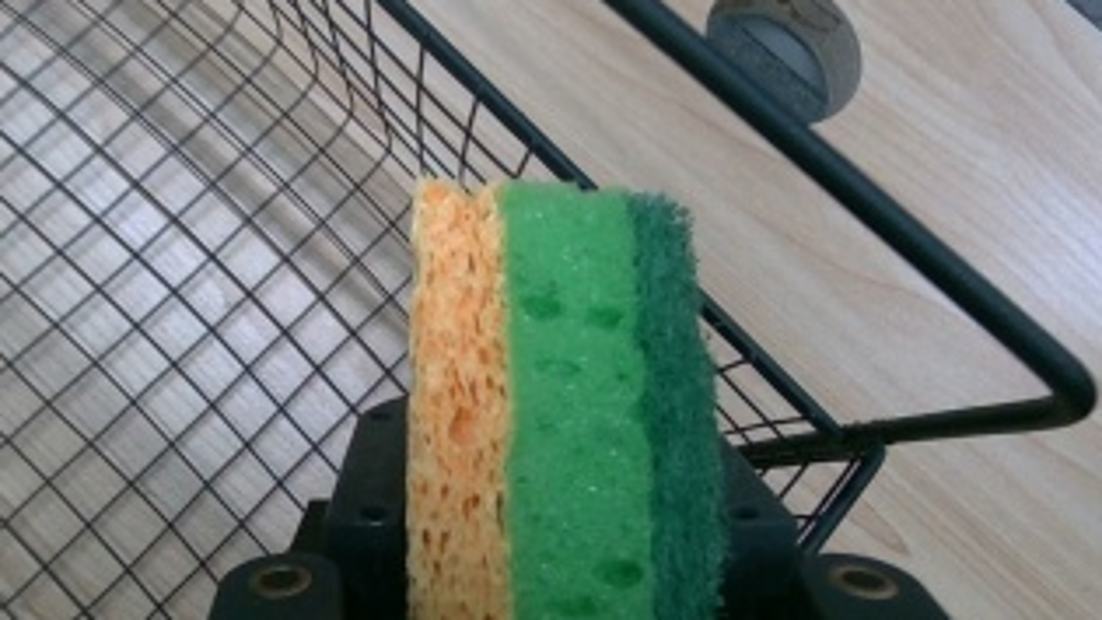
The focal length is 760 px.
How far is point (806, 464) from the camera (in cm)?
13.6
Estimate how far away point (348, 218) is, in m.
0.195
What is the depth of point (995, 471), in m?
0.209
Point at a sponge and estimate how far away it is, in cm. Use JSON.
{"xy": [564, 506], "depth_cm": 6.4}
